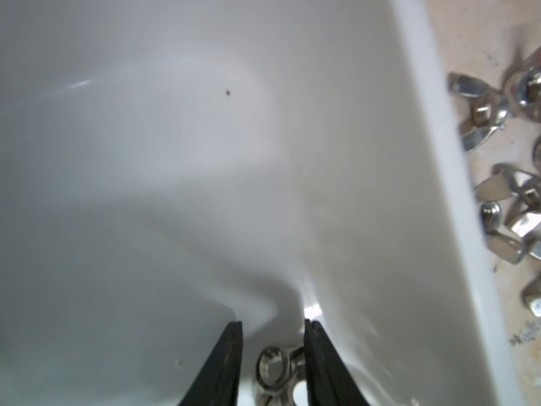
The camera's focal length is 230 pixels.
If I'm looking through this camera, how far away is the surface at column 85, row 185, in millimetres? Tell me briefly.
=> About 86 mm from the camera.
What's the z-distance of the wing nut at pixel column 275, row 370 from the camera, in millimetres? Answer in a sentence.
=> It's 92 mm away.
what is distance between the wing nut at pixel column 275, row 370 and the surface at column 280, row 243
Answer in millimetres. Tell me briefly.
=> Looks like 48 mm.
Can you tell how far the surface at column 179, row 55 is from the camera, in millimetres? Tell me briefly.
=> Looks like 88 mm.
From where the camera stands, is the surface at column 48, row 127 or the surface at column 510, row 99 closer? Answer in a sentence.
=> That would be the surface at column 48, row 127.
